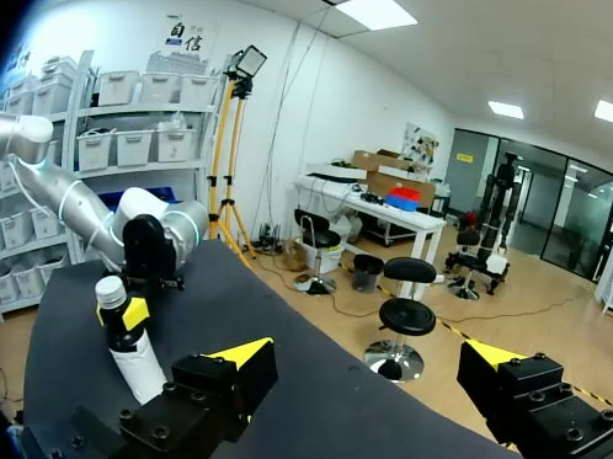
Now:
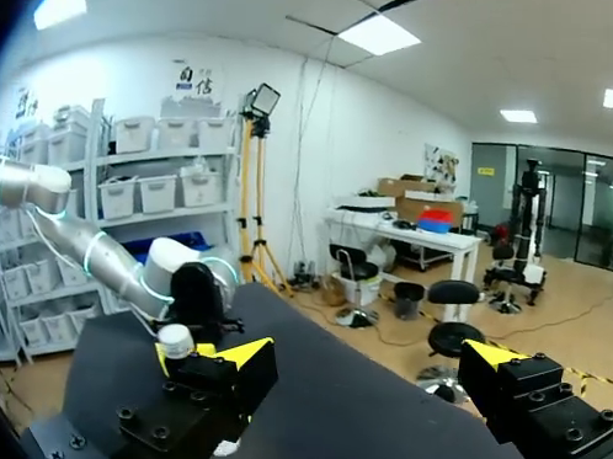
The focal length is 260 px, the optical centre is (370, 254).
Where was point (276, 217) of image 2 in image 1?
[247, 178]
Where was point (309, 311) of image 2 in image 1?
[269, 275]
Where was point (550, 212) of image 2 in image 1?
[524, 207]
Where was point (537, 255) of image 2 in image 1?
[502, 246]
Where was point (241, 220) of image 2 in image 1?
[212, 179]
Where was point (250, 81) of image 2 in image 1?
[239, 42]
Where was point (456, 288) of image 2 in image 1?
[414, 266]
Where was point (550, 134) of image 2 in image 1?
[536, 133]
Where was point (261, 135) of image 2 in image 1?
[242, 96]
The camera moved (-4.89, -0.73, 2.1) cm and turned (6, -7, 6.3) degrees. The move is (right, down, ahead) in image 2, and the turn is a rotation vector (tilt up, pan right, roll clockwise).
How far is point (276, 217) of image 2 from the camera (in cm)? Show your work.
Match in image 1: (247, 178)
Lens distortion: too large to triangulate
Depth by eye ≈ 250.6 cm
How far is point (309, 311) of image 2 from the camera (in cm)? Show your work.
Match in image 1: (269, 275)
Lens distortion: small
Corrected for the turn = (269, 275) rotated by (-6, 7, -6.3) degrees = (307, 310)
Parallax in x = 307 - 309 = -2 px, too small to triangulate
Depth by eye ≈ 226.8 cm
